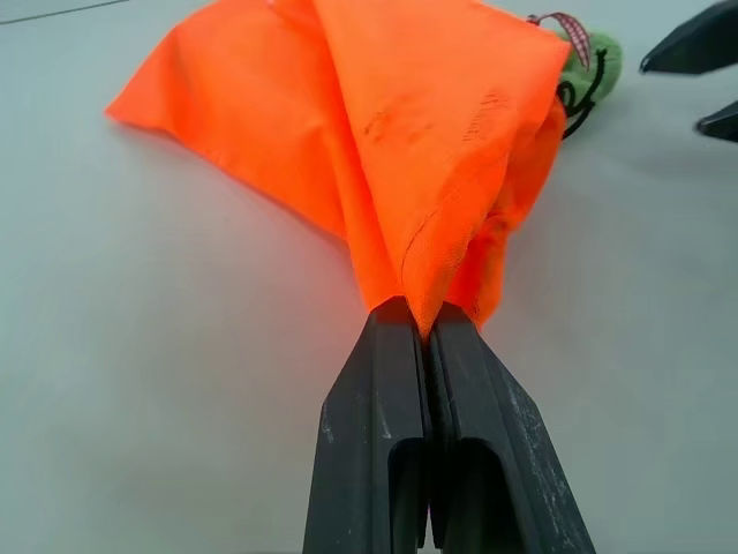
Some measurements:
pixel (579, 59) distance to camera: 8 in
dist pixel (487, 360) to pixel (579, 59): 7 in
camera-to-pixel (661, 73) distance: 7 in
